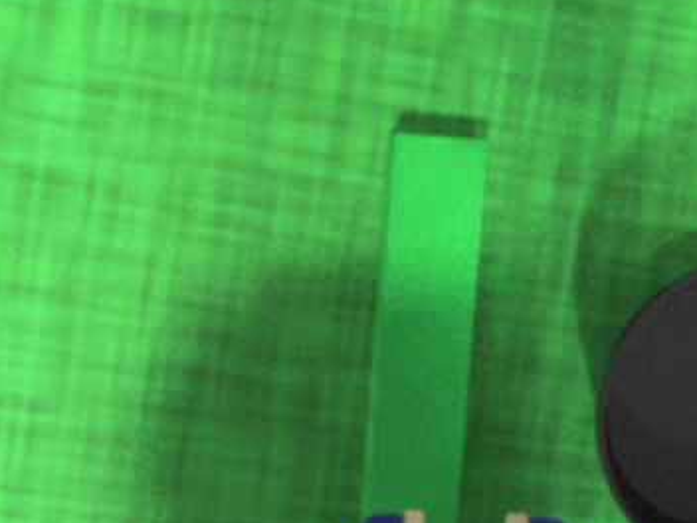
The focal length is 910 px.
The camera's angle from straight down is 6 degrees.
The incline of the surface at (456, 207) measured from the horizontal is 0 degrees.
